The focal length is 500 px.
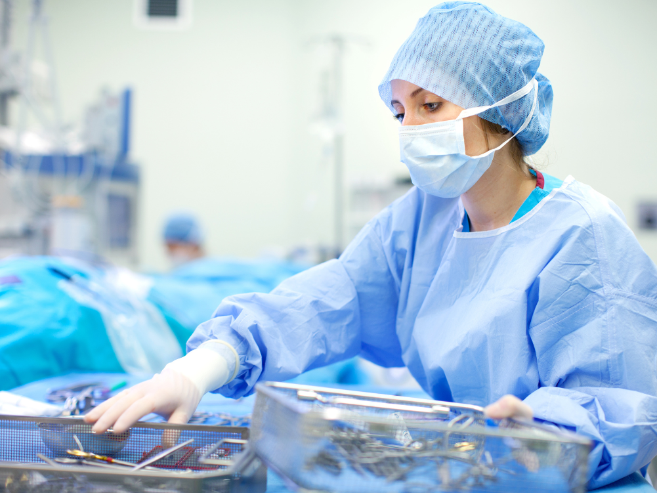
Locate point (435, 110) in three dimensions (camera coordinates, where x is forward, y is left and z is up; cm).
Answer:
(90, -19, 24)

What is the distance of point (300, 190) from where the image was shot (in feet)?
14.3

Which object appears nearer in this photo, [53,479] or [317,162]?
[53,479]

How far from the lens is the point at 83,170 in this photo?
9.06 ft

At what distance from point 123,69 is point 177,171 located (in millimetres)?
968

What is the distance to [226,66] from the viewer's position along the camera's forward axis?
4.32m

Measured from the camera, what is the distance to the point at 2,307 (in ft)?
3.92

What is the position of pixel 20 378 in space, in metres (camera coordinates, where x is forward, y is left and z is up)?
(1.19, 0.72, -0.31)

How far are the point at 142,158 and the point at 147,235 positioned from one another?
65 cm

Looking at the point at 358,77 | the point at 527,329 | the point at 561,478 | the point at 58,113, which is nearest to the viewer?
the point at 561,478

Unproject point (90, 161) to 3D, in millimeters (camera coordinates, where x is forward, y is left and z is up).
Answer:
(2760, 1296, 464)

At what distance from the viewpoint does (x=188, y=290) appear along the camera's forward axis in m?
1.89

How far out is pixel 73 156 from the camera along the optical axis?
2.75m

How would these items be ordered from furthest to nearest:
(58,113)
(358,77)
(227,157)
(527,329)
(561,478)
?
(227,157)
(358,77)
(58,113)
(527,329)
(561,478)

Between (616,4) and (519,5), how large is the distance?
146cm

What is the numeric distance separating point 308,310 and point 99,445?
0.40 m

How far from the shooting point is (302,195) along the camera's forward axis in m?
4.34

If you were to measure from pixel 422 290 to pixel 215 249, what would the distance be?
3537 mm

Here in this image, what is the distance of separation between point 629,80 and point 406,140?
2575 millimetres

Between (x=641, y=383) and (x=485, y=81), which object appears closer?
(x=641, y=383)

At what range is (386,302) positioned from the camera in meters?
1.05

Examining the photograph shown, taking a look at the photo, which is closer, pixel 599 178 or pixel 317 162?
pixel 599 178

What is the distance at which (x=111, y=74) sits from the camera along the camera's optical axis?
14.0 ft
